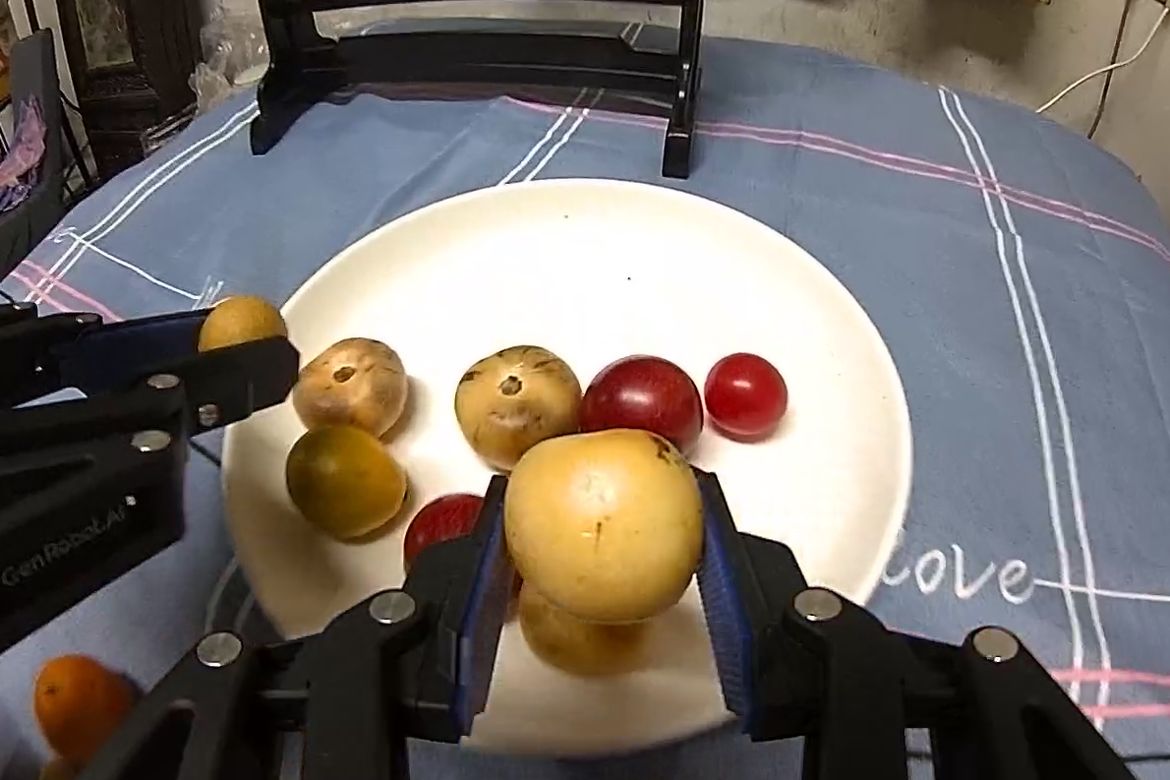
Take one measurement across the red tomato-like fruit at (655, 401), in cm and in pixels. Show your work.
True size ≈ 4.0 cm
Endpoints: (587, 387), (702, 412)
Size in pixels = √((702 − 587)² + (412 − 387)²) = 118 px
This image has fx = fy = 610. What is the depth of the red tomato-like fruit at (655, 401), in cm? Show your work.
Distance from the camera = focal length × true size ÷ size in pixels = 610 × 4.0 ÷ 118 = 20.7 cm
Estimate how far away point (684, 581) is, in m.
0.097
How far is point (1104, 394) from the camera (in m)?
0.229
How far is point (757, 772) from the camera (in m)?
0.144
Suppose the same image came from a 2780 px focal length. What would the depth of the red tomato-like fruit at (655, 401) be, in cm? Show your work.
Distance from the camera = focal length × true size ÷ size in pixels = 2780 × 4.0 ÷ 118 = 94.2 cm
